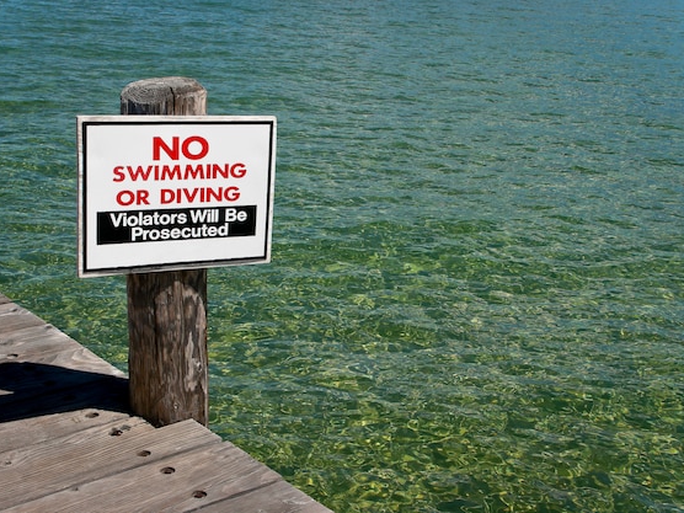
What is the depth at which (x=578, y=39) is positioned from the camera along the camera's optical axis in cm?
2726

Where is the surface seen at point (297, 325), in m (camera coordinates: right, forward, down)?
(-0.35, 7.67, 0.53)

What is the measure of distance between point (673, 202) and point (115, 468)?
370 inches

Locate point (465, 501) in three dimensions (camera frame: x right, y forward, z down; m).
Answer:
(0.68, 5.45, 1.34)

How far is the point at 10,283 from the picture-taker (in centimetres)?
820

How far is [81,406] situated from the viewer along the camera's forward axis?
452 cm

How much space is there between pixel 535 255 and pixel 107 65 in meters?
11.5

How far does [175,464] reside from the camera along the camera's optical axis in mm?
4032

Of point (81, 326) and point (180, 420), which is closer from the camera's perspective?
point (180, 420)

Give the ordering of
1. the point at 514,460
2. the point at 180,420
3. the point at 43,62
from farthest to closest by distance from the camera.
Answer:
the point at 43,62, the point at 514,460, the point at 180,420

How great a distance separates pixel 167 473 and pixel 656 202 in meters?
9.13

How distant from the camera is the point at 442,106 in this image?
1669 centimetres

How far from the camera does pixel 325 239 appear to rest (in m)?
9.65

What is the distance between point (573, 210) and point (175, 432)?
7.77 meters

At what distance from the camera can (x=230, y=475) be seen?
3984 mm

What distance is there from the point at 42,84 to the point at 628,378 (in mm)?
12164

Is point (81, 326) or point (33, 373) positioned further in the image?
point (81, 326)

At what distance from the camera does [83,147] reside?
379 cm

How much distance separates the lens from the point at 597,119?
652 inches

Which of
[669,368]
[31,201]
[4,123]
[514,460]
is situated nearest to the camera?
[514,460]

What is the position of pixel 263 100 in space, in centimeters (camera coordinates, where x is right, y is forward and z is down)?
(-126, 1608, -253)

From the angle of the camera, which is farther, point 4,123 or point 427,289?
point 4,123

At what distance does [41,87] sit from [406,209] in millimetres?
7964
